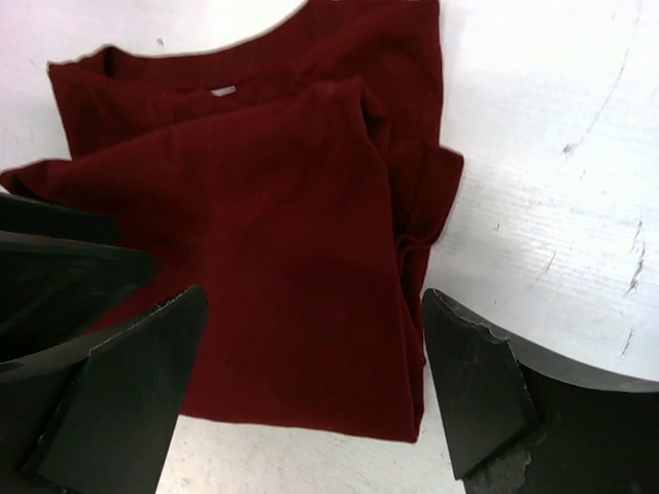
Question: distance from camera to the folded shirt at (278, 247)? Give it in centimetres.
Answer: 23.1

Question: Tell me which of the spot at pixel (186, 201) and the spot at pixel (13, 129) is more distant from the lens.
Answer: spot at pixel (13, 129)

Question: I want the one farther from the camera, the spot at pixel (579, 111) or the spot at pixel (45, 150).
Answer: spot at pixel (45, 150)

